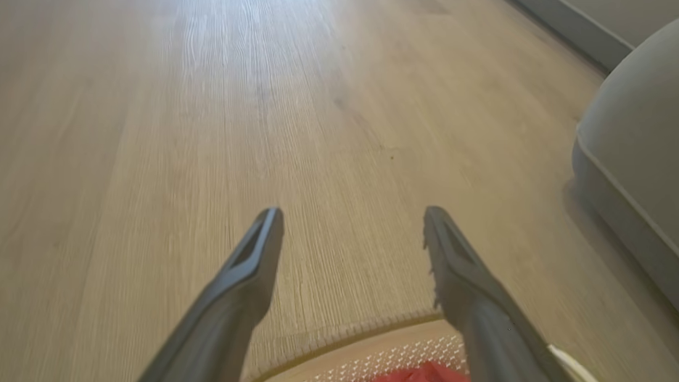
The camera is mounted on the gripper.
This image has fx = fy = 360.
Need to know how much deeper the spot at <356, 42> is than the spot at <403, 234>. 40.8 cm.
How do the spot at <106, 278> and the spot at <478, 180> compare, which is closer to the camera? The spot at <106, 278>.
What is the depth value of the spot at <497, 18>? 115.5 cm.
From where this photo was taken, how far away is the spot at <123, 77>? 79.2 cm.
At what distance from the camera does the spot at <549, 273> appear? 52.5 cm.
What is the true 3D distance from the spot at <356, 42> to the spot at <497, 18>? 55.9 cm.
